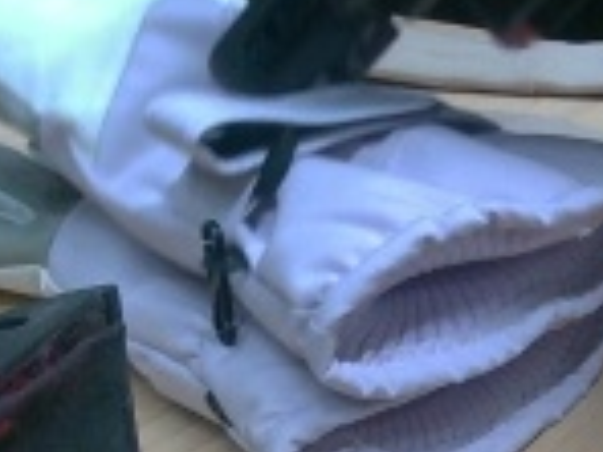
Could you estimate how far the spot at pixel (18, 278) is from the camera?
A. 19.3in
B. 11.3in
B. 11.3in
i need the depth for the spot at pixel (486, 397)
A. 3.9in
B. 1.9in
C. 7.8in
C. 7.8in
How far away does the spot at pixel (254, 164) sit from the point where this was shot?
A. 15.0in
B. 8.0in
B. 8.0in
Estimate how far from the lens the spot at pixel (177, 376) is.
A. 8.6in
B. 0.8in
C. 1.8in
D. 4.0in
A. 8.6in
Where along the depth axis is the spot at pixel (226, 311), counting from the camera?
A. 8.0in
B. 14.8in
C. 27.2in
A. 8.0in
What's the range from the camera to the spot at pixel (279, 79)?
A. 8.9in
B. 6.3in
A. 8.9in
